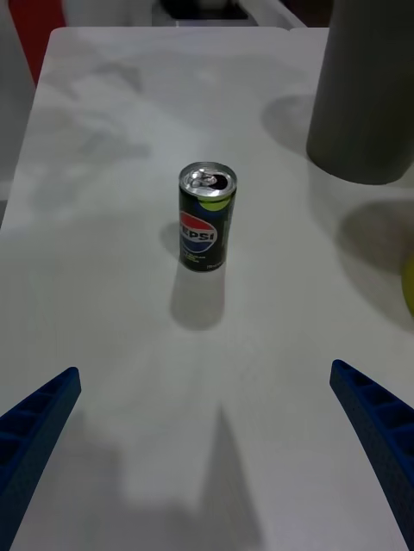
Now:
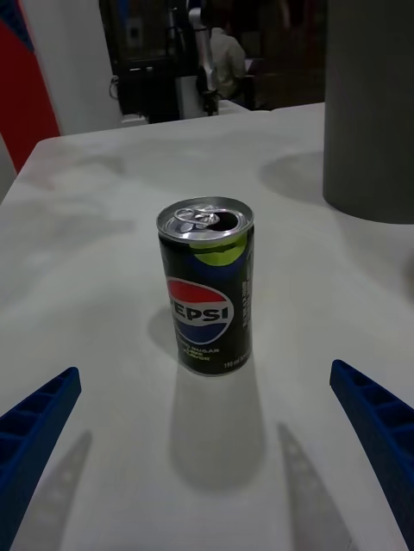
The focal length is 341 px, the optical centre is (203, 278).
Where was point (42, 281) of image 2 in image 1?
[82, 190]
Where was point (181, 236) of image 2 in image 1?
[192, 190]
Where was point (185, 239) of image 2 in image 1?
[195, 194]
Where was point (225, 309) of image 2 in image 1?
[212, 234]
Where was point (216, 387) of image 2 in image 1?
[200, 279]
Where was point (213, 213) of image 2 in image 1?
[213, 176]
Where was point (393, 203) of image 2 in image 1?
[353, 166]
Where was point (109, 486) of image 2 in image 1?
[137, 320]
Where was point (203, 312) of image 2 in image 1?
[199, 234]
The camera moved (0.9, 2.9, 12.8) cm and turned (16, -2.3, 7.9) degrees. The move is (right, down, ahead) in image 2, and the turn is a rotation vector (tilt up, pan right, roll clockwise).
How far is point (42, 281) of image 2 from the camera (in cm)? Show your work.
In image 1: (82, 190)
Lens distortion: small
Without the rotation = (82, 190) rotated by (-16, 2.3, -7.9) degrees = (96, 303)
Shift in x = 96 - 42 = 54 px
Pixels from centre = 96 - 203 = -107 px
Depth = (focal length × move right - pixels from centre × move ahead) / shift = (341 × 0.9 - (-107) × 12.8) / 54 = (306.9 - (-1369.6)) / 54 = 1676.5 / 54 = 31.0 cm
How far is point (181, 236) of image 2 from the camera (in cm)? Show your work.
In image 1: (192, 190)
Lens distortion: small
Without the rotation = (192, 190) rotated by (-16, 2.3, -7.9) degrees = (201, 288)
Shift in y = 288 - 236 = 52 px
Pixels from centre = 288 - 278 = 10 px
Depth = (focal length × move down - pixels from centre × move ahead) / shift = (341 × 2.9 - 10 × 12.8) / 52 = (988.9 - 128) / 52 = 860.9 / 52 = 16.6 cm
